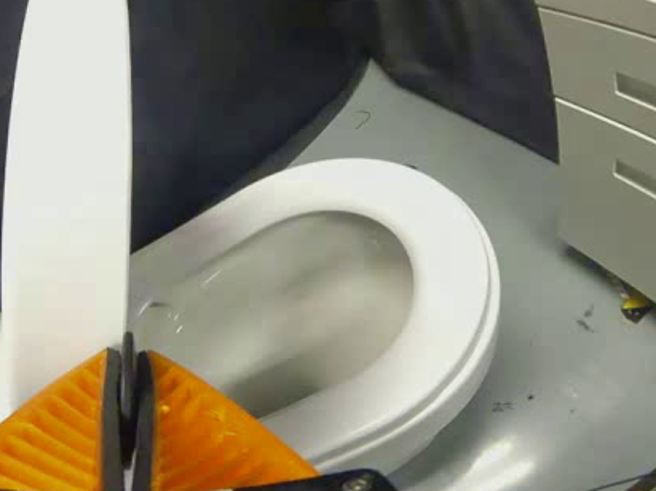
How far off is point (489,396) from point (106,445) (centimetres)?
roughly 72.9cm
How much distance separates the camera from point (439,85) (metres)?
roughly 1.177m
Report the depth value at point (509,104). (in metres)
roughly 1.058m
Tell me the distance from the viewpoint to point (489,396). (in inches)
roughly 28.6in
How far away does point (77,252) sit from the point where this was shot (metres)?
roughly 0.126m
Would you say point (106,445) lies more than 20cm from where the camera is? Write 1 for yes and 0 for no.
0
